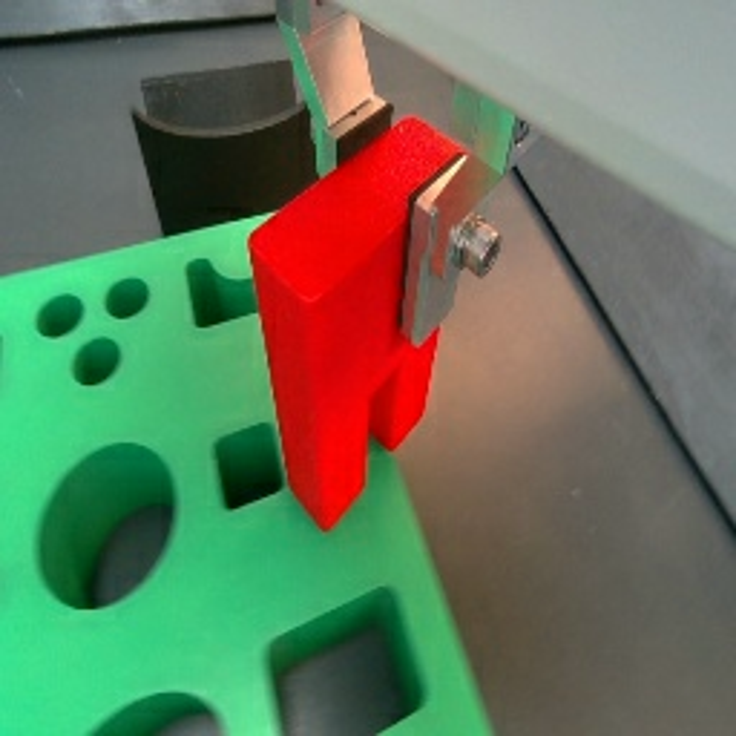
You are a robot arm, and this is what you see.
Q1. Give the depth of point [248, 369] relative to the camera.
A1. 21.7cm

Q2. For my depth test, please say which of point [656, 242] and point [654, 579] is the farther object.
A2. Point [656, 242]

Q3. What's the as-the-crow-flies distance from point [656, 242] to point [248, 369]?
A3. 27.6cm

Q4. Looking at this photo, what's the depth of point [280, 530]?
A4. 18.4cm

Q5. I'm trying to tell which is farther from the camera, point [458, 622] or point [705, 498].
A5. Point [705, 498]

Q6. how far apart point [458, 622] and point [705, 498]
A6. 16.3cm

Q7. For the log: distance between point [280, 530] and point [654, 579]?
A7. 20.0cm

